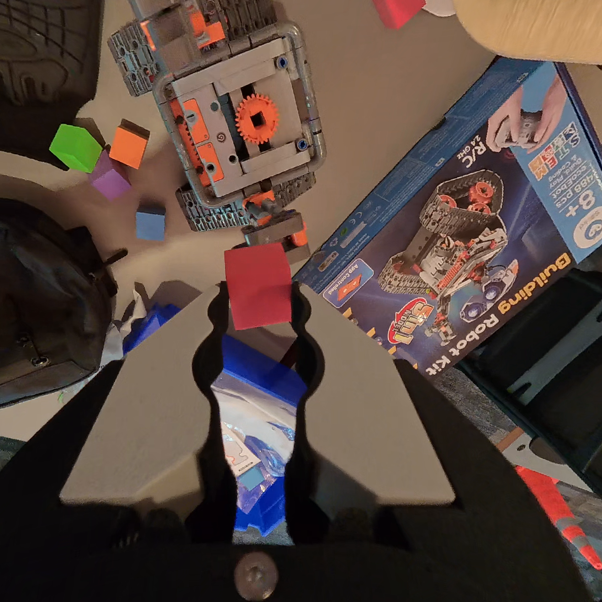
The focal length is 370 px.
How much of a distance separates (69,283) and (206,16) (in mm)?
230

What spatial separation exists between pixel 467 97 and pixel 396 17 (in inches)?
4.32

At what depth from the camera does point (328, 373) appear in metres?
0.09

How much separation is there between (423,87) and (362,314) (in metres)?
0.23

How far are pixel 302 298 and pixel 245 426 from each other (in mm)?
301

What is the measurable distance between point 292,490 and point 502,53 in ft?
1.16

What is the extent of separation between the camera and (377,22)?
343 millimetres

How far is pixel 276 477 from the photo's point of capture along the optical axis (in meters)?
0.51

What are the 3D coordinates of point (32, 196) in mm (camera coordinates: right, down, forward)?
(-250, -95, 320)

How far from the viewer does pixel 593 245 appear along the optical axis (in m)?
0.45

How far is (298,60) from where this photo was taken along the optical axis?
23.7 centimetres

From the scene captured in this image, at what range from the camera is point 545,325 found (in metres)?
1.34

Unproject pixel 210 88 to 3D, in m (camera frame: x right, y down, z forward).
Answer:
(-0.057, -0.128, 0.228)

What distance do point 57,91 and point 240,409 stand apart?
0.32 meters

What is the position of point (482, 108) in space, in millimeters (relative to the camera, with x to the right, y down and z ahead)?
(158, -170, 363)

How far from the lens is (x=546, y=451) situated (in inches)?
51.96

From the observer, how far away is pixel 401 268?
39.6cm

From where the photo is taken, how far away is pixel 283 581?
0.155 feet
